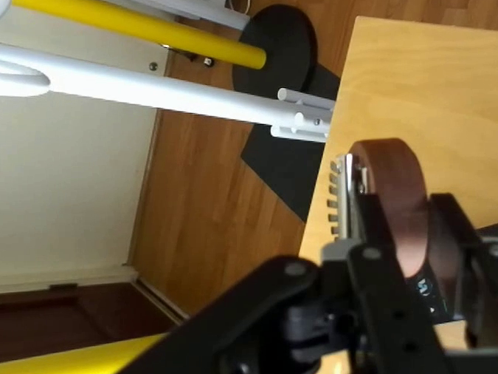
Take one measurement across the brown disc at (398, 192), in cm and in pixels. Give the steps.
True size ≈ 4.4 cm
Endpoints: (377, 140), (425, 258)
Apparent size = √((425 − 377)² + (258 − 140)²) = 127 px
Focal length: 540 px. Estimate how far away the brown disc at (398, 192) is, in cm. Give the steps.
Distance = focal length × true size ÷ apparent size = 540 × 4.4 ÷ 127 = 18.7 cm
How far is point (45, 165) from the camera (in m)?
1.940
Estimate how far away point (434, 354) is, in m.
0.086
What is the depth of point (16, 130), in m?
1.842
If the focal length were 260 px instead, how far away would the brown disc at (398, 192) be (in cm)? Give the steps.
Distance = focal length × true size ÷ apparent size = 260 × 4.4 ÷ 127 = 9.0 cm
